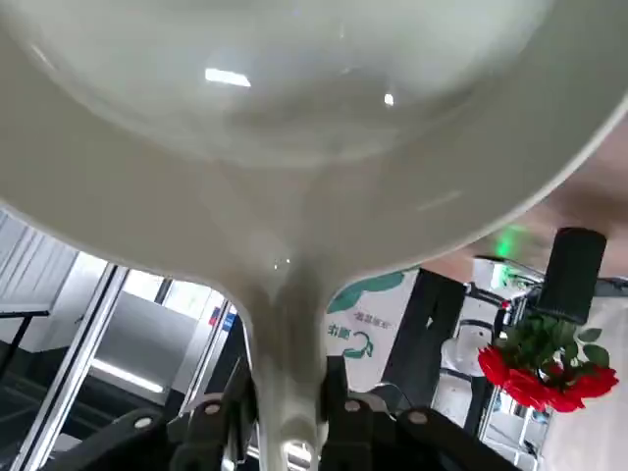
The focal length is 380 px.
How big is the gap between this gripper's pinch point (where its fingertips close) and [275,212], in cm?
6.7

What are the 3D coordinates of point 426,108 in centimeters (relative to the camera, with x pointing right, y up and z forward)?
(4.9, 5.7, 16.6)

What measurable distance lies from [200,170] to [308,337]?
0.293 feet

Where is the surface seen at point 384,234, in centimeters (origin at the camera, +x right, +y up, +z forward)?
(2.7, 0.1, 14.8)

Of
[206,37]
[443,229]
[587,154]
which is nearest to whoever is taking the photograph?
[587,154]

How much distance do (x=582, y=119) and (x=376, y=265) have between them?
8.0cm

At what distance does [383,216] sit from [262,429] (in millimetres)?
92

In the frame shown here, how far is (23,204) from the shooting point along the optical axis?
0.119 m

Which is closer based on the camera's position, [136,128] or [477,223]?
[477,223]

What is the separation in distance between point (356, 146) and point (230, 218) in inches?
2.59

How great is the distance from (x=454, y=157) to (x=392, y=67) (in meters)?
0.049

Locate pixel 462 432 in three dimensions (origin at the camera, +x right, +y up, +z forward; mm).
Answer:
(37, -49, 95)

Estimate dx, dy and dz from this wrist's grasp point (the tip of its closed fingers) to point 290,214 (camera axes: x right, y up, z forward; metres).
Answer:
(-0.002, 0.064, 0.009)

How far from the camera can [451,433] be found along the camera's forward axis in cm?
9.4

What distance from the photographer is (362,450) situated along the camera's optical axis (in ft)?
0.266

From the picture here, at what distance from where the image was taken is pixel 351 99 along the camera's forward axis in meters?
0.171

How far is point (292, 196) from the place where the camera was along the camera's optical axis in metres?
0.168

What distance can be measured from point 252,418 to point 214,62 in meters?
0.146

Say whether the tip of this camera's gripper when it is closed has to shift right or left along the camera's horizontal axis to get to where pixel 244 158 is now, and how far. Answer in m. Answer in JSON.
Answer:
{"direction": "left", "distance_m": 0.024}

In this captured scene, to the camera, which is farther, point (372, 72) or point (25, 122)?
point (372, 72)

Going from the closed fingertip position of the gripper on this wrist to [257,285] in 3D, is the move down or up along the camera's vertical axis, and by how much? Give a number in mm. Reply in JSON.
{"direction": "up", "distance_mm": 36}

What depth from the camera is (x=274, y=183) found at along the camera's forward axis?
6.73 inches

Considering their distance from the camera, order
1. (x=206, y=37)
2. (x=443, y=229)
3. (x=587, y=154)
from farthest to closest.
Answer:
(x=206, y=37), (x=443, y=229), (x=587, y=154)

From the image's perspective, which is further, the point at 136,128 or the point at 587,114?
the point at 136,128

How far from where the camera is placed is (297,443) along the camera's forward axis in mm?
131

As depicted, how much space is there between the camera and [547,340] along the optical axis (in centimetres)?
81.6

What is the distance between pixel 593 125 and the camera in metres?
0.115
